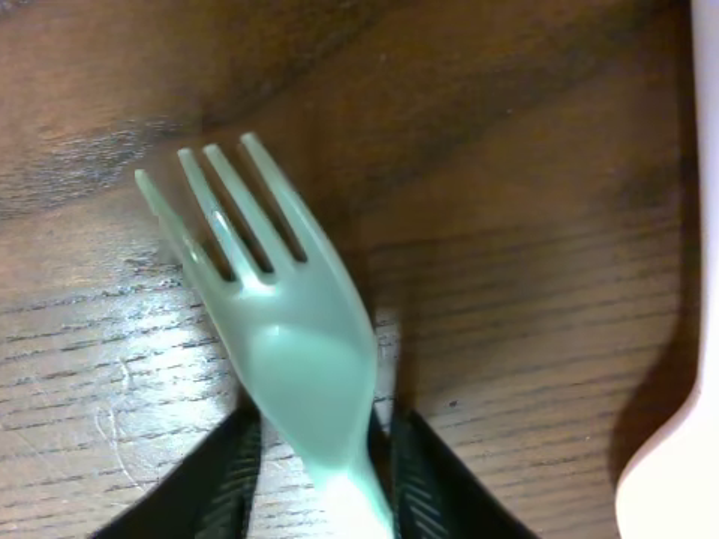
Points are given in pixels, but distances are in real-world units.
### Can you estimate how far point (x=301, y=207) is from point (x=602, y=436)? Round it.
about 3in

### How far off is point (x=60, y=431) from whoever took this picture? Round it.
about 4in

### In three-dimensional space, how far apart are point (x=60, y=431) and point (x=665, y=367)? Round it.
about 5in

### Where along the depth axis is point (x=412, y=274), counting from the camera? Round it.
about 3in

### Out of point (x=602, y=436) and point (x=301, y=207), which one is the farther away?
point (x=602, y=436)

